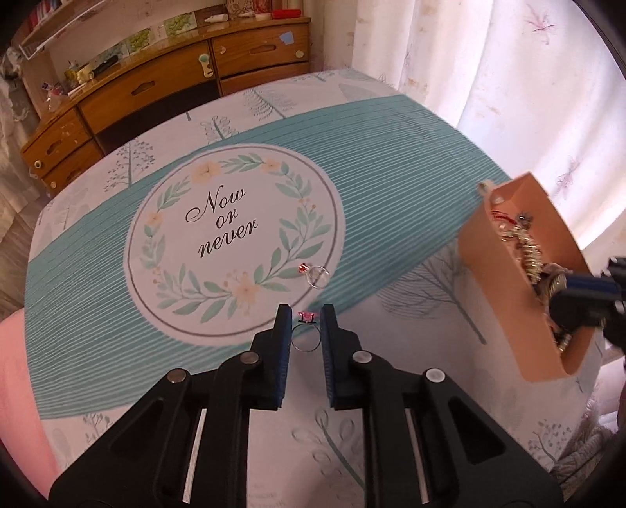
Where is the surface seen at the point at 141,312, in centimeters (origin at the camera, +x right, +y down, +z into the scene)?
(-13.3, 5.3, 15.4)

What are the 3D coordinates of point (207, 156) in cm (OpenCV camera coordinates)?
(-11.1, -10.0, 23.9)

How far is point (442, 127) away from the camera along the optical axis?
273 millimetres

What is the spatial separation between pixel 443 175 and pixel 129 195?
0.353 m

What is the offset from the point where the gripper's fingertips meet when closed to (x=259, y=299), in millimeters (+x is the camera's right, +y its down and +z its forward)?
(-32, 2, 31)

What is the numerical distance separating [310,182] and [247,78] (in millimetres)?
732

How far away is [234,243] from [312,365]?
10.8 centimetres

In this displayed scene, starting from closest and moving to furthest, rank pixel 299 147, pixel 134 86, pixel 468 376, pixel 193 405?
pixel 193 405
pixel 468 376
pixel 299 147
pixel 134 86

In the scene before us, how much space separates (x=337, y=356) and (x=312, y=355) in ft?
0.221

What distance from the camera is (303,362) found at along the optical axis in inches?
5.52

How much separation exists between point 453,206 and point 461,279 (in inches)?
3.00

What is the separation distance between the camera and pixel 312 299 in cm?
16.1

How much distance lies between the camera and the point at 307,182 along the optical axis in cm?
21.4

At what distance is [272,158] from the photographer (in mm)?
233

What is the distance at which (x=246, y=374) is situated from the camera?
72mm

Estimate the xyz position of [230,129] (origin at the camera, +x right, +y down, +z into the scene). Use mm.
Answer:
(-96, -145, 265)

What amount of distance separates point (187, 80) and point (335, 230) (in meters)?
0.783

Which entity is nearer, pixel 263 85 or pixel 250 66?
pixel 263 85

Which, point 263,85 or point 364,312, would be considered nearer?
point 364,312

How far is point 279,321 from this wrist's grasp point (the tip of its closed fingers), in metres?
0.028

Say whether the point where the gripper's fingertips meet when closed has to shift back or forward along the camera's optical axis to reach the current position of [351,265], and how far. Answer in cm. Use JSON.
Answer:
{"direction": "forward", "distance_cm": 4.2}

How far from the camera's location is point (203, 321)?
15.3cm

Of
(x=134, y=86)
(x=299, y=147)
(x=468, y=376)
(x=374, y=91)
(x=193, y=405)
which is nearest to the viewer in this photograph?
(x=193, y=405)

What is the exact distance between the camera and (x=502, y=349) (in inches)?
5.19

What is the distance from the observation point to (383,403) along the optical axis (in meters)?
0.056

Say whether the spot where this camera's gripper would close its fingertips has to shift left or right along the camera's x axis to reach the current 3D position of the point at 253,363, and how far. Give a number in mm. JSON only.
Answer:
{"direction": "left", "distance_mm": 18}
